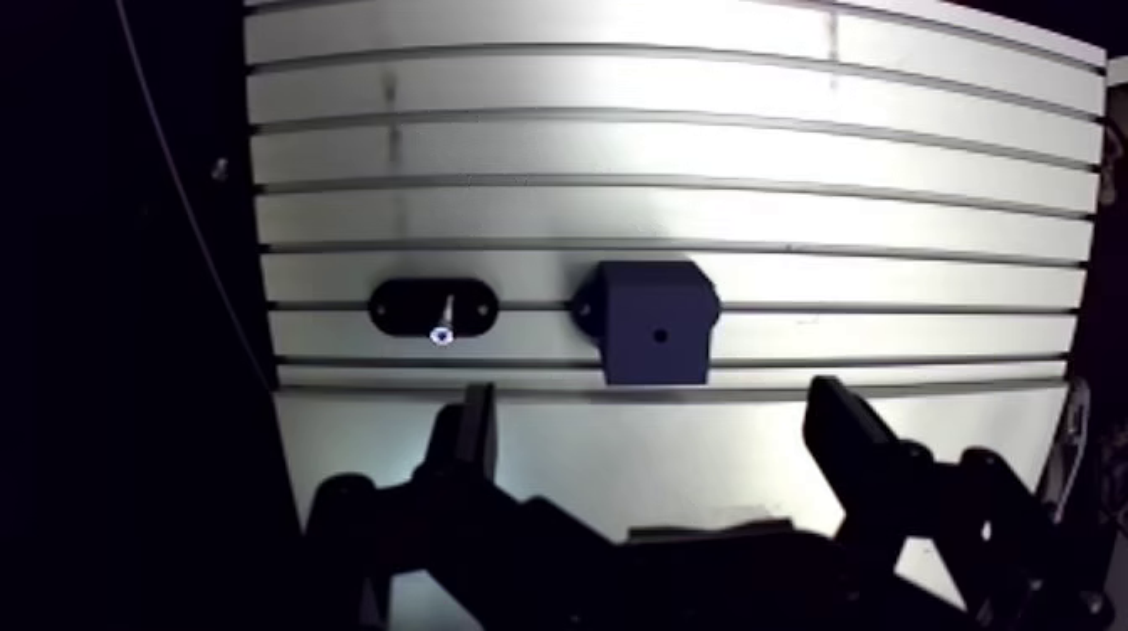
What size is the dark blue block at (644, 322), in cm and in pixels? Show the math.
Actual span ≈ 9.2 cm
Edges: (644, 260), (644, 385)
Apparent span = 385 - 260 = 125 px
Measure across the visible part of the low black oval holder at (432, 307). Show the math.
Actual span ≈ 10.6 cm
Edges: (366, 307), (499, 307)
Apparent span = 499 - 366 = 133 px
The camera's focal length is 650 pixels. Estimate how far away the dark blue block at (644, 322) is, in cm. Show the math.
Distance = focal length × actual span / apparent span = 650 × 9.2 / 125 = 47.8 cm
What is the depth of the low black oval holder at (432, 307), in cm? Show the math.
Distance = focal length × actual span / apparent span = 650 × 10.6 / 133 = 51.8 cm
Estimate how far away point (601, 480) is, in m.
0.552
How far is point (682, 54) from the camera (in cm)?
44.9
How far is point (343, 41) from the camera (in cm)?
44.6
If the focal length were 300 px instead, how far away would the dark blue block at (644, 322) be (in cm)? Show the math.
Distance = focal length × actual span / apparent span = 300 × 9.2 / 125 = 22.1 cm
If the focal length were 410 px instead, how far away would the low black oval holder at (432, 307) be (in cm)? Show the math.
Distance = focal length × actual span / apparent span = 410 × 10.6 / 133 = 32.7 cm
